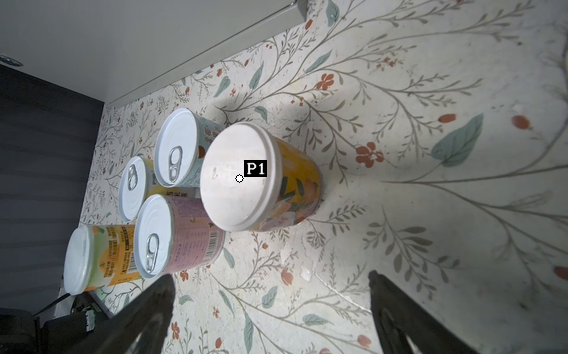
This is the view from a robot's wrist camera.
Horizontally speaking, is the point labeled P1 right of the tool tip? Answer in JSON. {"estimate": false}
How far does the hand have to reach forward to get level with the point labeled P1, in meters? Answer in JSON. {"estimate_m": 0.043}
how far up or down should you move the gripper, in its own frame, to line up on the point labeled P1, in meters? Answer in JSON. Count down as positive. {"down_m": -0.032}
